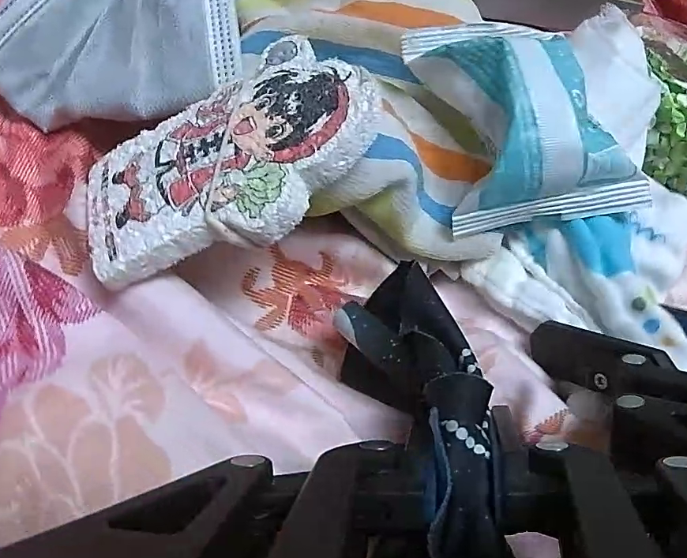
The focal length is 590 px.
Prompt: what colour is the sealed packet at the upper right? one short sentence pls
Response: The packet is teal and white.

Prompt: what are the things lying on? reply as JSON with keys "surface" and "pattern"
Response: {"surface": "fabric bedding", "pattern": "floral"}

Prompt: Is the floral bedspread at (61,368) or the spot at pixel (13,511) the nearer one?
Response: spot at pixel (13,511)

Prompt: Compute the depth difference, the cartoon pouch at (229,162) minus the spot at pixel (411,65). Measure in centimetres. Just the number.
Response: -3.7

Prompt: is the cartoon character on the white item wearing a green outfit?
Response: No, the outfit is red.

